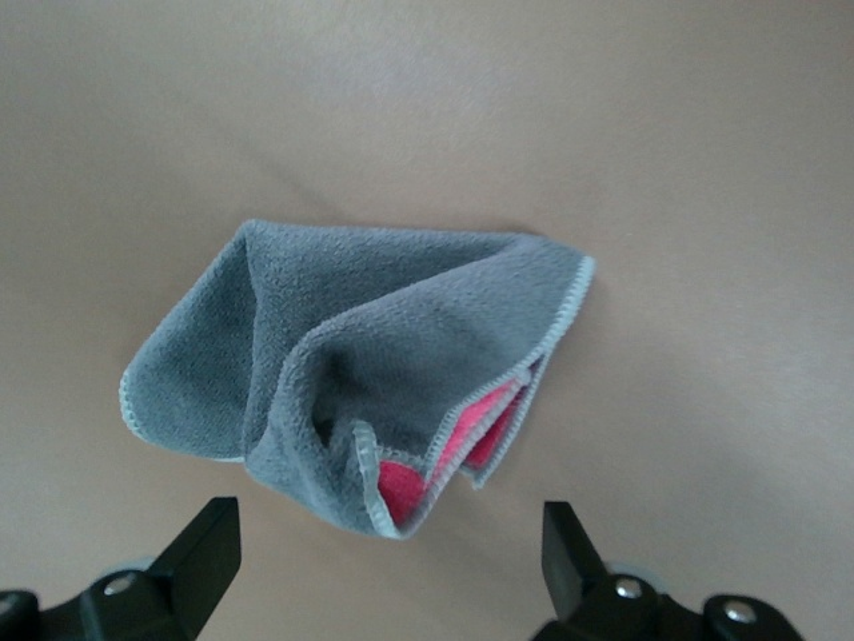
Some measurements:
width of the towel?

14.6 centimetres

Check which of the pink underside at (402,484) and the towel is farther from the camera.

the pink underside

